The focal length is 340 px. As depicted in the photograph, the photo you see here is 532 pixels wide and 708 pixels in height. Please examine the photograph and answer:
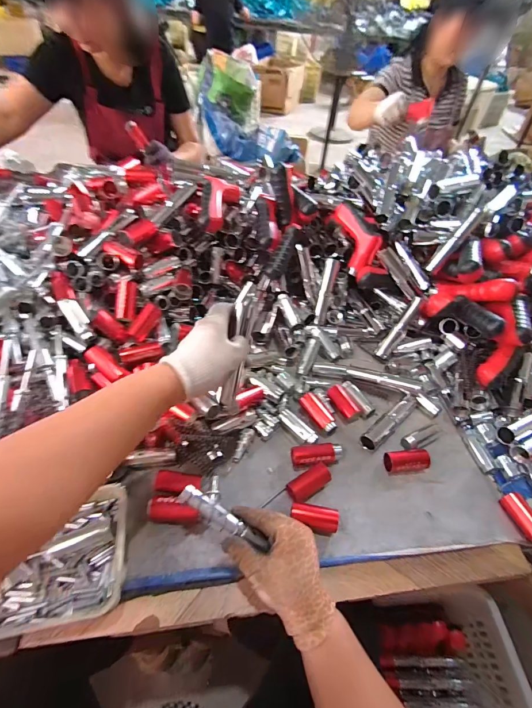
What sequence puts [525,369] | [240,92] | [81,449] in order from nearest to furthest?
1. [81,449]
2. [525,369]
3. [240,92]

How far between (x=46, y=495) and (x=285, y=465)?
0.304m

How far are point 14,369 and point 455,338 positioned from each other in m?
0.720

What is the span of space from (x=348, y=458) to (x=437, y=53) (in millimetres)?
1476

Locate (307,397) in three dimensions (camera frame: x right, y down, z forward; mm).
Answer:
(70, 74, 553)

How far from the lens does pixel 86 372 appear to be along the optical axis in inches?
20.85

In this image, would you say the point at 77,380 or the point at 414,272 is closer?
the point at 77,380

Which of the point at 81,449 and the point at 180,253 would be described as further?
the point at 180,253

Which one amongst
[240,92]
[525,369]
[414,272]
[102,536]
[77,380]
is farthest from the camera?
[240,92]

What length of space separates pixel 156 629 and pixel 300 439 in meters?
0.294

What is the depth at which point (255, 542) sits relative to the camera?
362 millimetres

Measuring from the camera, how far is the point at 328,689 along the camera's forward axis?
297 mm

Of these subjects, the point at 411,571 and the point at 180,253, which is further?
the point at 180,253

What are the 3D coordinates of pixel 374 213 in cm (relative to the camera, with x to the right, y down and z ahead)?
(20.7, -26.3, 66.2)

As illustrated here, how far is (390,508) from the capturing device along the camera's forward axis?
0.451m

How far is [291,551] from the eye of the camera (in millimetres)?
340

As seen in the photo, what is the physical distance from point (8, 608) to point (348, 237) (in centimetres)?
74.4

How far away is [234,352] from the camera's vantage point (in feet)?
1.228

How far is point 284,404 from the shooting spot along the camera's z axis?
55.2 centimetres

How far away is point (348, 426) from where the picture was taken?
1.803 ft

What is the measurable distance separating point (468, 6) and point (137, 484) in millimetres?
1627

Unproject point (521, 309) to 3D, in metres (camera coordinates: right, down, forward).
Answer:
(0.429, -0.072, 0.565)

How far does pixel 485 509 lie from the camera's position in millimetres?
459
